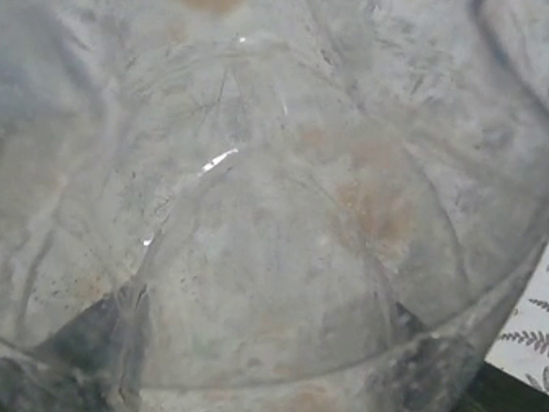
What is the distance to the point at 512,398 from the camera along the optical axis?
85mm

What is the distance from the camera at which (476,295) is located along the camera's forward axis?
11.95 inches

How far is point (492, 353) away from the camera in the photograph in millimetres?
302

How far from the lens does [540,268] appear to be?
0.32 meters

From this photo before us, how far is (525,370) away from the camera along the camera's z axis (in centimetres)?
29.9
